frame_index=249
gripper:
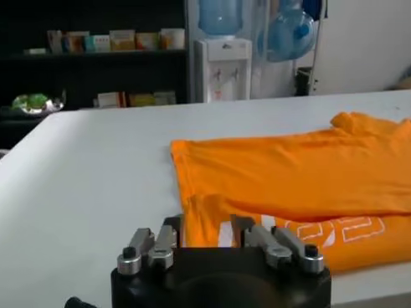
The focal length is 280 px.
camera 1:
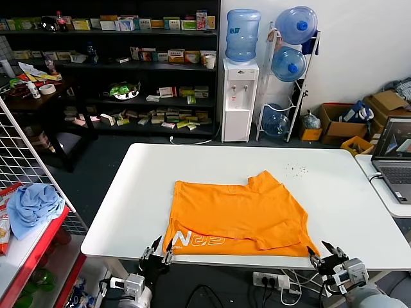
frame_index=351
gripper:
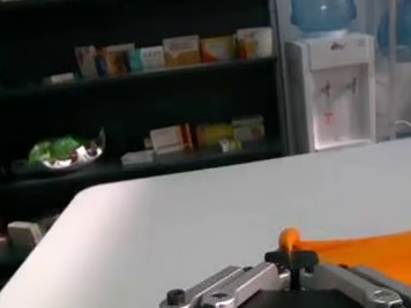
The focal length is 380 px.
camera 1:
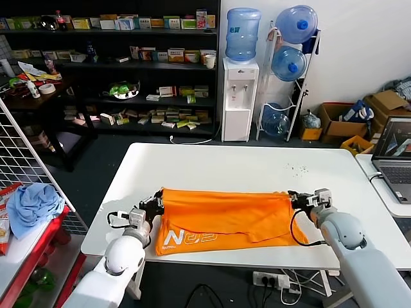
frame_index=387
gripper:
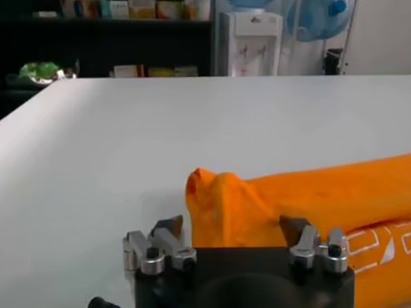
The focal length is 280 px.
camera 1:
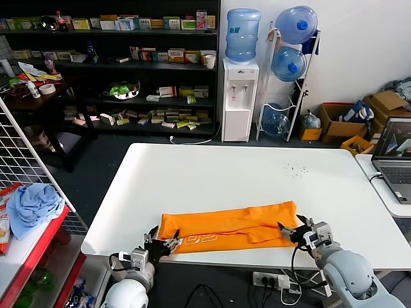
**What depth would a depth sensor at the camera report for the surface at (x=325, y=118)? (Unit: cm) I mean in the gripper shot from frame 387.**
About 44.2 cm.

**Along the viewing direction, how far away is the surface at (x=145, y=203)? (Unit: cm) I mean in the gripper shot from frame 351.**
Approximately 53.0 cm.

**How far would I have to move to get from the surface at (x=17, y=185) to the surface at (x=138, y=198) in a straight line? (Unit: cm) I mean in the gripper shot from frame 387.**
I get 12.9 cm.

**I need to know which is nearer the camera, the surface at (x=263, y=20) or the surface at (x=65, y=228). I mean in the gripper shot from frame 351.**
Going with the surface at (x=65, y=228).

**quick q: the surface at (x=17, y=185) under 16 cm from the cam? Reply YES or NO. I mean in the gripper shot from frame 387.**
NO

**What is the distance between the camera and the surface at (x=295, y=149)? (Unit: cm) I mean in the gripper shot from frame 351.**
Somewhere near 171.1 cm.

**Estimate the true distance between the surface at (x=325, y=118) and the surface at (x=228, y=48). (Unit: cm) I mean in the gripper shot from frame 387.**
~119.2 cm

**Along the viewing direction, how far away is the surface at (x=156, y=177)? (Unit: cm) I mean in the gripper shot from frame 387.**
Roughly 30.5 cm from the viewpoint.

